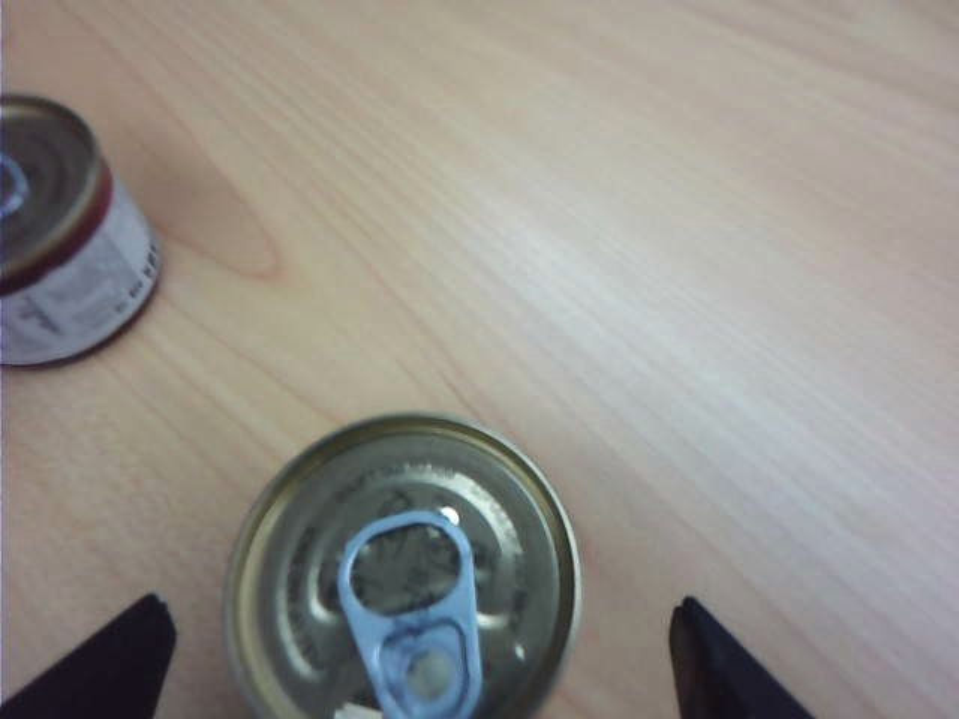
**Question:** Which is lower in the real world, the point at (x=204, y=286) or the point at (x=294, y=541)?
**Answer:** point at (x=204, y=286)

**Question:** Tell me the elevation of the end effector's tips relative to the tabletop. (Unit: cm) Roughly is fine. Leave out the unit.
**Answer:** 5

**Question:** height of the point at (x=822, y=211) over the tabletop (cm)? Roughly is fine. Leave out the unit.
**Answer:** 0

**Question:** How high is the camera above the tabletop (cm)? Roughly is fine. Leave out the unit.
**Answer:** 16

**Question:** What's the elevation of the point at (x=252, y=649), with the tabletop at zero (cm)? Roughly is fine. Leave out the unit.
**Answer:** 4

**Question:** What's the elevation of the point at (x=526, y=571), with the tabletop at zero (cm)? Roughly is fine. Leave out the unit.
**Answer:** 4

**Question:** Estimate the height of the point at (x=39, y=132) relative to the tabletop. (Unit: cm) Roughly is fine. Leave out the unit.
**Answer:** 4

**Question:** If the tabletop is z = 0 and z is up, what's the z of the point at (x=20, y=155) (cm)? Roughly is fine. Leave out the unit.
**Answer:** 4

